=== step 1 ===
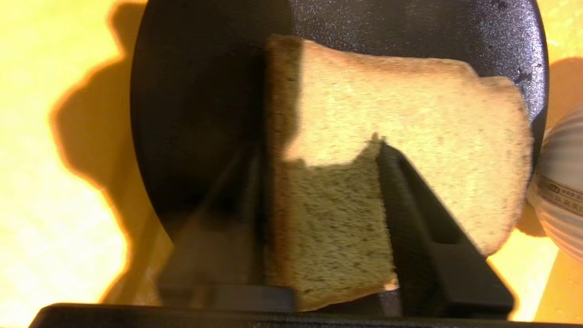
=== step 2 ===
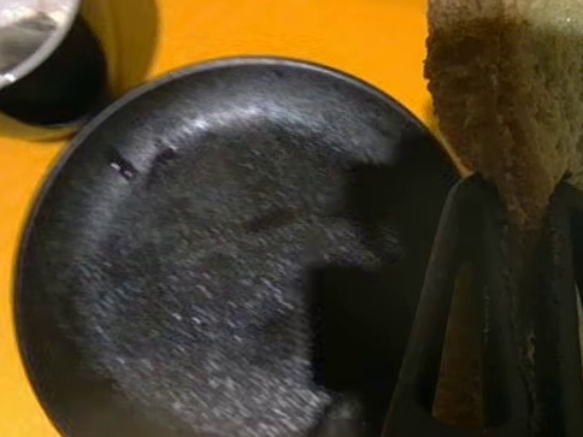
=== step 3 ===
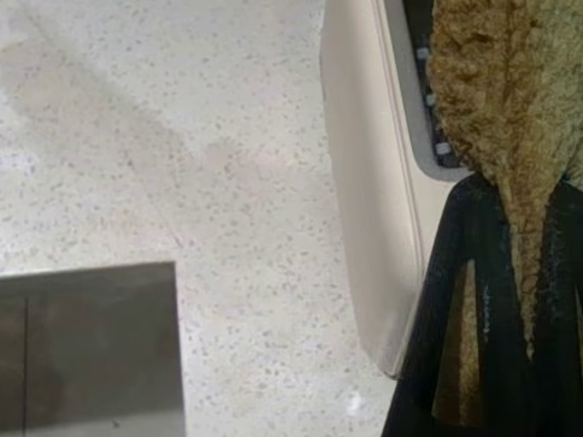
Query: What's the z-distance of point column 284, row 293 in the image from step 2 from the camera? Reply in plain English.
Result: Roughly 13.4 in.
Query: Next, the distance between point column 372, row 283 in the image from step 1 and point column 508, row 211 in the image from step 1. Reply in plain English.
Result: It's about 3.0 in.
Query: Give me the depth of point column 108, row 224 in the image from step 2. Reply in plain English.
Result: Close to 13.8 in.
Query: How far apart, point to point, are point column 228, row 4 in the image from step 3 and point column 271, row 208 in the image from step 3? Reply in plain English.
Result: My estimate is 6.6 in.
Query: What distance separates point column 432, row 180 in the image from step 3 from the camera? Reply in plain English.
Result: Point column 432, row 180 in the image from step 3 sits about 12.7 in away.
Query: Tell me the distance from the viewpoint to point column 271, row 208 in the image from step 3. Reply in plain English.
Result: Somewhere near 20.4 in.
